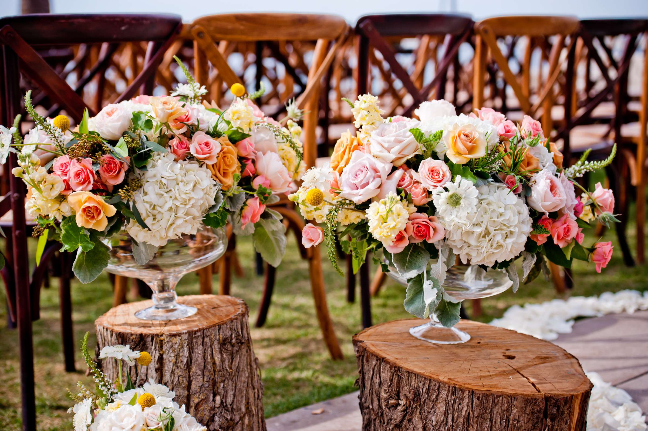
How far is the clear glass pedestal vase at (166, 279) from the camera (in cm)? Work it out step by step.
Edge pixels: (109, 251), (224, 251)
Real size: about 19.4 cm
Size in pixels = 224 - 109 = 115 px
Focal length: about 1390 px
Depth = focal length * real size / size in pixels = 1390 * 19.4 / 115 = 234.5 cm
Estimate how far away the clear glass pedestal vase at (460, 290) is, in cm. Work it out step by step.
Edge pixels: (392, 278), (507, 274)
Real size: about 18.9 cm
Size in pixels = sqrt((507 - 392)^2 + (278 - 274)^2) = 115 px
Depth = focal length * real size / size in pixels = 1390 * 18.9 / 115 = 228.4 cm
